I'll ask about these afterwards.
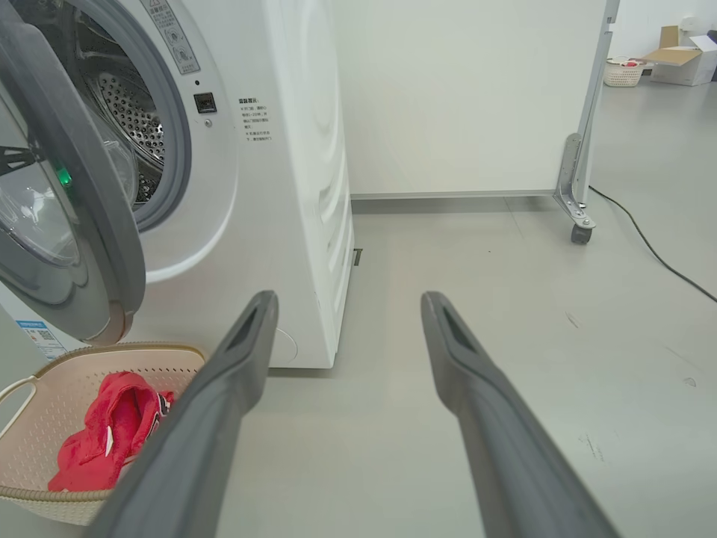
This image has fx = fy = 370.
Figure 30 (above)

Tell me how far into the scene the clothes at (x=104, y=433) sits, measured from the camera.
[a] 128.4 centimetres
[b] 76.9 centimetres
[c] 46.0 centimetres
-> c
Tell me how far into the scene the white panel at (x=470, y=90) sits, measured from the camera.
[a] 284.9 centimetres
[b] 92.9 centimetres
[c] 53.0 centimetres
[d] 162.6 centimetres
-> b
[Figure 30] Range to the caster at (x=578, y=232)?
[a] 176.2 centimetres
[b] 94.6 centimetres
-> b
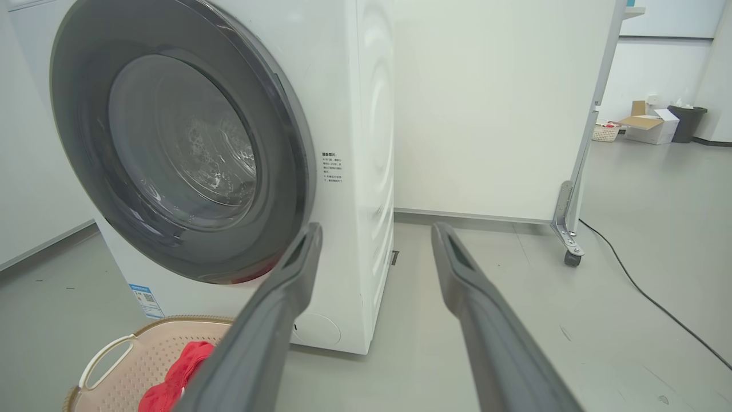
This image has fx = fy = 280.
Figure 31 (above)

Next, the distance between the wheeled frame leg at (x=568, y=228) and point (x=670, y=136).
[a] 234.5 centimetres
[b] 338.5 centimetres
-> a
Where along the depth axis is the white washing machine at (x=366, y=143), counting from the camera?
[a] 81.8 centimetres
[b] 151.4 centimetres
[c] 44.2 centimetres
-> c
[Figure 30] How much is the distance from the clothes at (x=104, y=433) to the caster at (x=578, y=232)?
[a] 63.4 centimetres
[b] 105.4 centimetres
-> b
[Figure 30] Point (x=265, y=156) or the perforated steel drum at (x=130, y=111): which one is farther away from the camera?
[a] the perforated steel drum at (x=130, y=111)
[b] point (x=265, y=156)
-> a
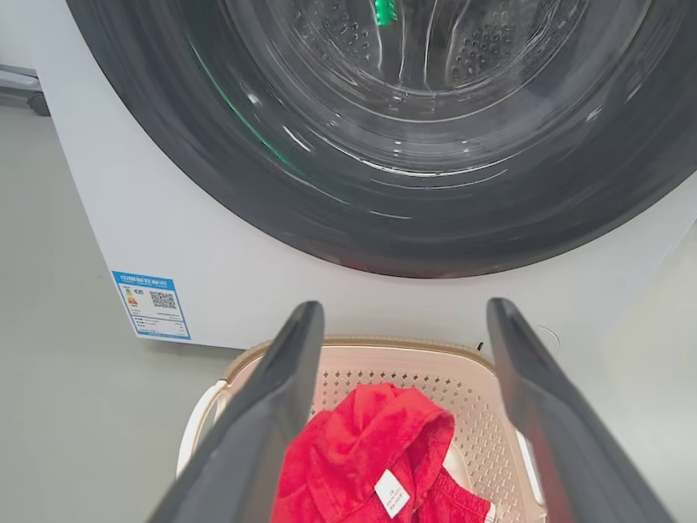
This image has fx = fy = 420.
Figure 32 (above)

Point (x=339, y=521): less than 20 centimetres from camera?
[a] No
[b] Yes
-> a
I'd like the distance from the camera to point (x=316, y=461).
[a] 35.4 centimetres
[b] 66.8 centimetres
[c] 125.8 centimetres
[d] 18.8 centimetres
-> a
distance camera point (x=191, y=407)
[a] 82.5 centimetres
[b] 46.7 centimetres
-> b
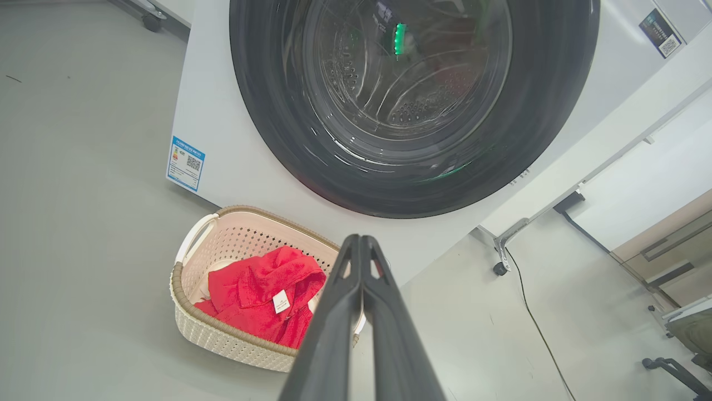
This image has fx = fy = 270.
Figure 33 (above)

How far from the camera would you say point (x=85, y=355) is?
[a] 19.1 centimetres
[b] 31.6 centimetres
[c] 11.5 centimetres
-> b
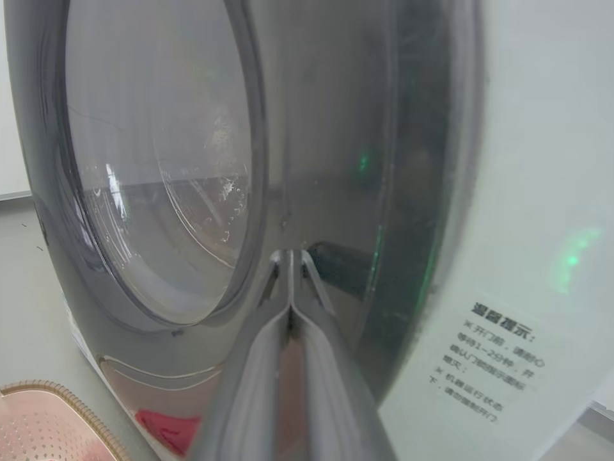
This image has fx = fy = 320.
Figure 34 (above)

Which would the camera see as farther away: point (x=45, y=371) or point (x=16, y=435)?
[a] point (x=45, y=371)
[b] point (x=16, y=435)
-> a
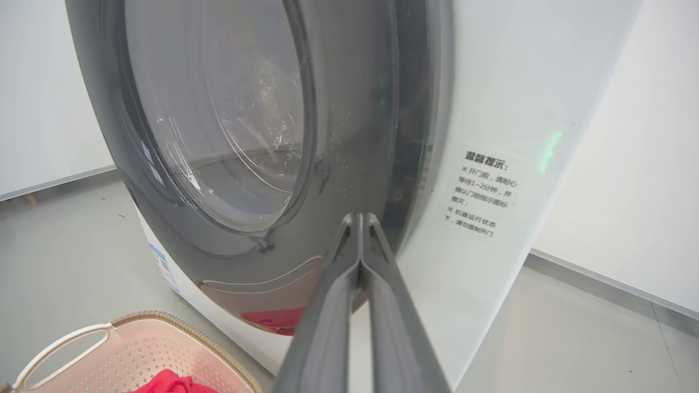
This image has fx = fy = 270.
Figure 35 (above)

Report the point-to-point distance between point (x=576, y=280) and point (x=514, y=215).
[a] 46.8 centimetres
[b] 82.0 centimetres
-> b
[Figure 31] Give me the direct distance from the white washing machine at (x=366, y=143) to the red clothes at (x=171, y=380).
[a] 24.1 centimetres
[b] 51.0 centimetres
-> b
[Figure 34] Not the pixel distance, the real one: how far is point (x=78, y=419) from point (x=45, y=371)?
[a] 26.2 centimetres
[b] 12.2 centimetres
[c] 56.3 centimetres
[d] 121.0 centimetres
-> a
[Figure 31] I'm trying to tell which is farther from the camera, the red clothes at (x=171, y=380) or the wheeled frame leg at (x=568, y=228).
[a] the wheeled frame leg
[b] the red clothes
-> a
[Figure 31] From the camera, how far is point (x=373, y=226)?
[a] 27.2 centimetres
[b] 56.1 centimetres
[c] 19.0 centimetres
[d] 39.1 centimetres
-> b
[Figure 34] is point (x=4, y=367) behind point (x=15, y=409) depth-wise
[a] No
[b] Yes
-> b
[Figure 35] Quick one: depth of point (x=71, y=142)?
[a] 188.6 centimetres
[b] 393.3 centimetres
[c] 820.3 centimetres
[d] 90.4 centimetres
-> d
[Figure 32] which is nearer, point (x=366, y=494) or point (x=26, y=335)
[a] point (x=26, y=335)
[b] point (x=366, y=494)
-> b
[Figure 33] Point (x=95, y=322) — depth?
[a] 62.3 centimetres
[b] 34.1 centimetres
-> b
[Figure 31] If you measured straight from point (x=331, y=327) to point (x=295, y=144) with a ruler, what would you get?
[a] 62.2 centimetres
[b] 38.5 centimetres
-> b
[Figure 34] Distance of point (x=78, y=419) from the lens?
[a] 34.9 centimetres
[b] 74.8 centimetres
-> a
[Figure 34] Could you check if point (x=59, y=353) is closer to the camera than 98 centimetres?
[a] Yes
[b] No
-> a
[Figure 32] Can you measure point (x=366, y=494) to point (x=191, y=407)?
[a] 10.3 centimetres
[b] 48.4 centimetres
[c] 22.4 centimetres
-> c
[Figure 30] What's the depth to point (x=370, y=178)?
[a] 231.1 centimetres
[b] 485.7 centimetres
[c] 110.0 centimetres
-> c
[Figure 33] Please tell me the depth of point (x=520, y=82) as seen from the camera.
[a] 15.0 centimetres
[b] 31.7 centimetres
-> b
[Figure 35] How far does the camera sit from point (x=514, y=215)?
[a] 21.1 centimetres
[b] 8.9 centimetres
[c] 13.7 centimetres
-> c
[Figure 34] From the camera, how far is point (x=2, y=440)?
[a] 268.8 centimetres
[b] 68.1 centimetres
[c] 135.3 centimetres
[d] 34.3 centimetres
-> d
